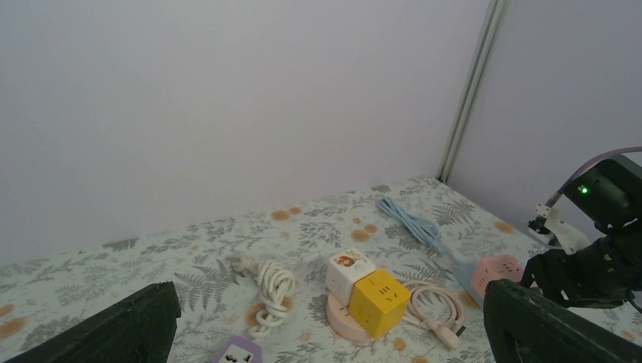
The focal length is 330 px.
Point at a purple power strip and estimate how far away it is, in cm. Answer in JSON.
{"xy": [246, 348], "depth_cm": 41.9}
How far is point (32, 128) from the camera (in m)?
0.46
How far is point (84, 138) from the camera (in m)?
0.49
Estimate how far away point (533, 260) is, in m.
0.43
